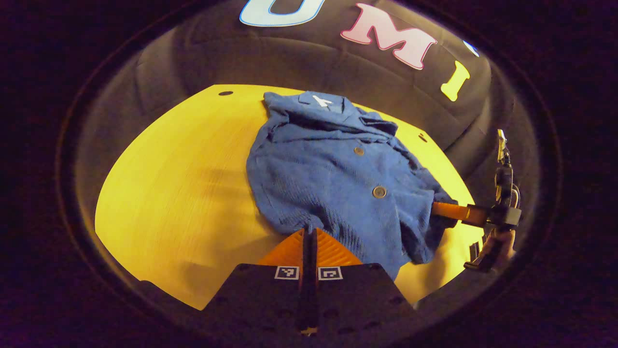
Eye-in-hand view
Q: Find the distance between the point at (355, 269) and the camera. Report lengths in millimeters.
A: Estimated at 67 millimeters.
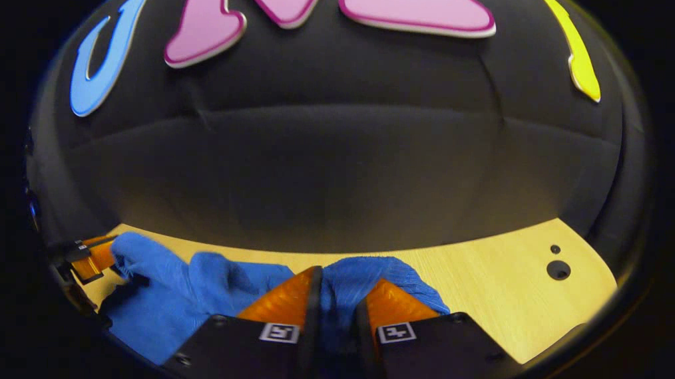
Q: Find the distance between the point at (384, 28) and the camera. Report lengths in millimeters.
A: Estimated at 137 millimeters.
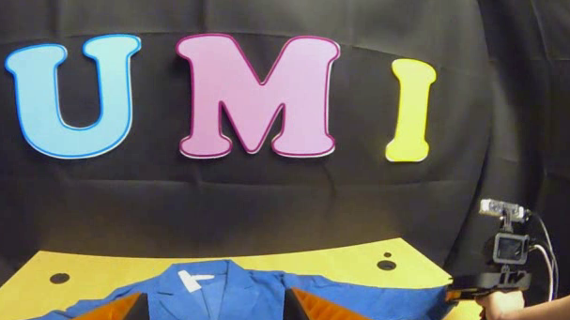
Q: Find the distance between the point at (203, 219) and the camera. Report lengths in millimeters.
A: Estimated at 646 millimeters.
